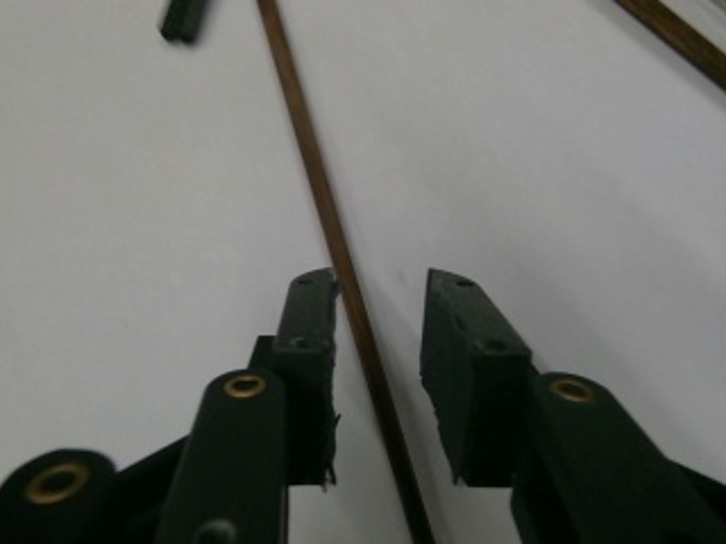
Guess how far the thin brown chopstick @ 305,125 is from the lens. The camera is 15.1 cm from the thin brown chopstick @ 305,125.
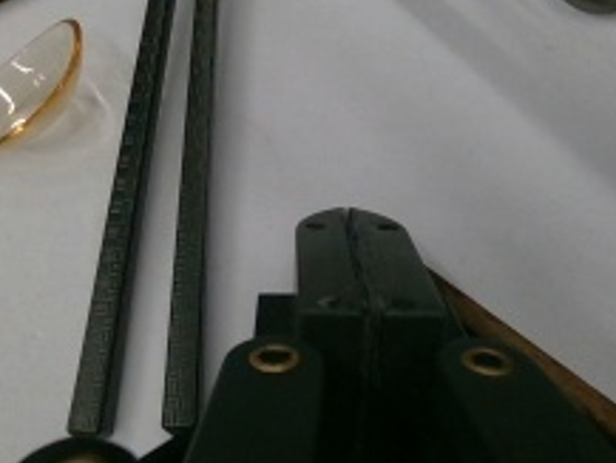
Guess how far point 254,137 is from the lens. The camera is 12.9 cm from point 254,137.
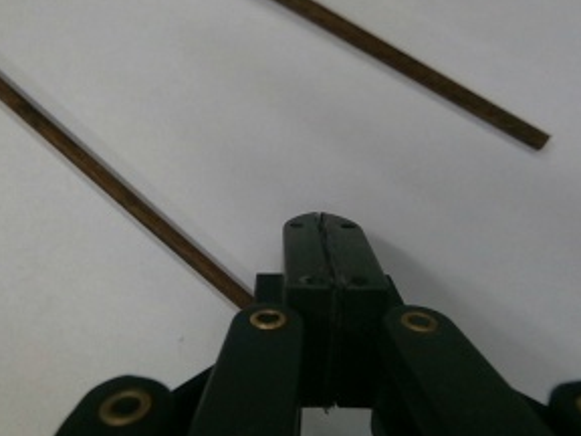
Guess how far the thin dark brown chopstick @ 63,150 is from the lens. The camera is 12.5 cm from the thin dark brown chopstick @ 63,150.
